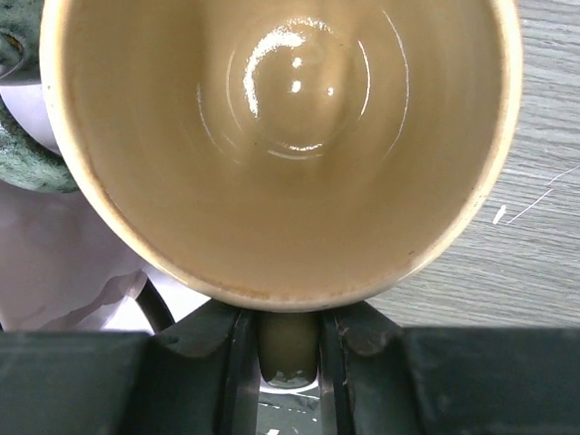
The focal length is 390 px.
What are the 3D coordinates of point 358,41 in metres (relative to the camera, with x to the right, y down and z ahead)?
(0.022, -0.056, 0.124)

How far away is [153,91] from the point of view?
0.337 feet

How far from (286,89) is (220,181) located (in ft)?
0.141

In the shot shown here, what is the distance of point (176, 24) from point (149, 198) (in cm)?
4.7

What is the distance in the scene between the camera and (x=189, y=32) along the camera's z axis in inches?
4.24

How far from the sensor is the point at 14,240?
0.356 feet

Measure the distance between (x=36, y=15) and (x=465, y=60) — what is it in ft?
0.352

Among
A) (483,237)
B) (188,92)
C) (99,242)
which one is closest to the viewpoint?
(188,92)

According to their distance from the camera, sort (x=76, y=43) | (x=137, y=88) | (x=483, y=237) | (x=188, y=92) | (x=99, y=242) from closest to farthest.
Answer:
1. (x=76, y=43)
2. (x=137, y=88)
3. (x=188, y=92)
4. (x=99, y=242)
5. (x=483, y=237)

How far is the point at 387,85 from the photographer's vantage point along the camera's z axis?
0.121 meters

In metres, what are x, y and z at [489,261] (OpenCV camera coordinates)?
(0.088, 0.019, 0.169)

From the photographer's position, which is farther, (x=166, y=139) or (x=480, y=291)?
(x=480, y=291)

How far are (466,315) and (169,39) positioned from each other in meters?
0.164

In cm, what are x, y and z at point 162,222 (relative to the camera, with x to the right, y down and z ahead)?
(-2.9, 0.1, 9.1)

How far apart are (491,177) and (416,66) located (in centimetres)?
4.4

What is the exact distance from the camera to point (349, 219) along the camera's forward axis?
0.357 feet

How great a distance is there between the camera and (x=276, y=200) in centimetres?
12.5

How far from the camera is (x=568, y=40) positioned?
142mm

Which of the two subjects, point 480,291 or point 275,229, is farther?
point 480,291

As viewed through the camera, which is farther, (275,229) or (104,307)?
(104,307)

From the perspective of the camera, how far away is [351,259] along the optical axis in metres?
0.094

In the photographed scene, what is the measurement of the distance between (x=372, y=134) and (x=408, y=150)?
21mm

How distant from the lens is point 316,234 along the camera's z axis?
0.354ft
